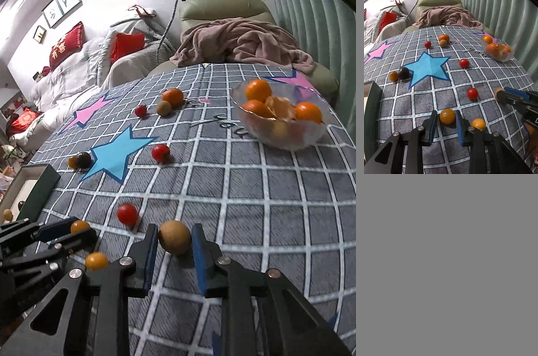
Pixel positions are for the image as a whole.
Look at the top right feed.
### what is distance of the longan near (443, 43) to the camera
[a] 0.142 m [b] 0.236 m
b

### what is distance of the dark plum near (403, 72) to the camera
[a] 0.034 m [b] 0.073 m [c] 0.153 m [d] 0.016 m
c

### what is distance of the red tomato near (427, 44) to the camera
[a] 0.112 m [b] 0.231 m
b

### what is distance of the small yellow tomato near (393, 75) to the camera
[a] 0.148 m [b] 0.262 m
a

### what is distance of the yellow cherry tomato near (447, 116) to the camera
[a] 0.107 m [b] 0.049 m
a

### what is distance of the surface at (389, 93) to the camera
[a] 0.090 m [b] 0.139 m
b

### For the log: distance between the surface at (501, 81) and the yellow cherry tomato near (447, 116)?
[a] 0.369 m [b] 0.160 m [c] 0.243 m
b

